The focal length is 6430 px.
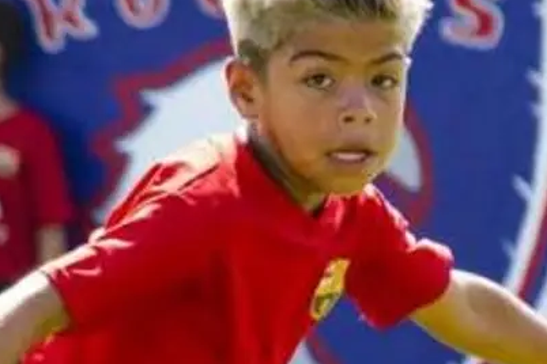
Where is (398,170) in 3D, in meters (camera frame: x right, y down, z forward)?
(0.28, -0.03, 14.68)

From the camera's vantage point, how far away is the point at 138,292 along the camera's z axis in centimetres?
817

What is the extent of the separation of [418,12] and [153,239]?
0.58 m

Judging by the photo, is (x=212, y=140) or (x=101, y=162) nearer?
(x=212, y=140)

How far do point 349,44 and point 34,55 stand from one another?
7147 millimetres

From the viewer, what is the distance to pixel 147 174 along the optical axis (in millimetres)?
8414

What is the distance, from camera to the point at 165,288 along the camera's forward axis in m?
8.27

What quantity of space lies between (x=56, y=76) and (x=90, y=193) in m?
0.29

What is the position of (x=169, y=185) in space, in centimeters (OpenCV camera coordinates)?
(-13, 0, 827)

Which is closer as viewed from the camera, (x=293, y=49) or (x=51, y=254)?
(x=293, y=49)

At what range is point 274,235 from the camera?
840 centimetres

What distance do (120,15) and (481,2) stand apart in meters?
1.14

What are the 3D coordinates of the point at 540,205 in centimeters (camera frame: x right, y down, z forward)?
(60, 5, 1442)

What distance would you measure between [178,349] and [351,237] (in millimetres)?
411

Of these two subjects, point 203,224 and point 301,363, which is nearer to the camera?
point 203,224

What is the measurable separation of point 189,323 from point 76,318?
1.46ft

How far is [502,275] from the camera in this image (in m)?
14.5

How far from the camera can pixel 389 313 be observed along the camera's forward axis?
30.1 ft

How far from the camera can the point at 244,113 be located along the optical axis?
852 cm

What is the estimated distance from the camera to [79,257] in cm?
810

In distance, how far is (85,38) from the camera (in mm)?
15303
